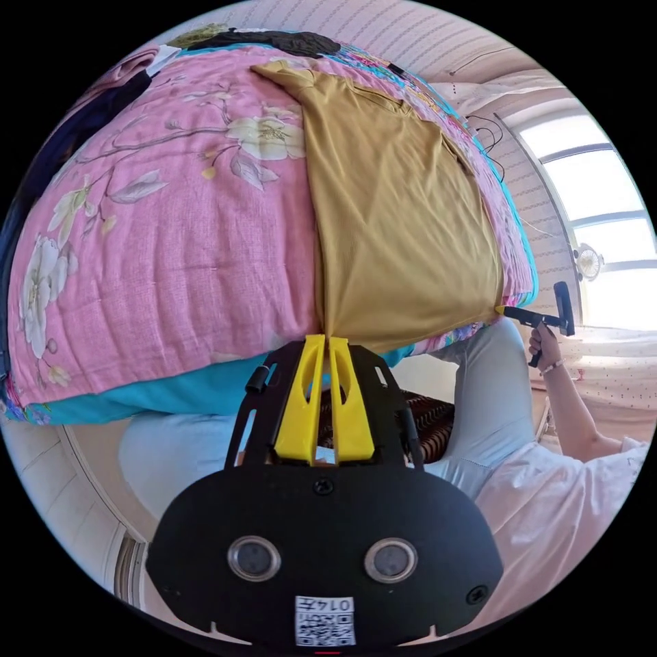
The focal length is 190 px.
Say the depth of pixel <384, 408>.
7.5 cm
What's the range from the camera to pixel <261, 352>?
14.3 cm
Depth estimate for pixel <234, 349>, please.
13.5 cm
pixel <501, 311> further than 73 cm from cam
no
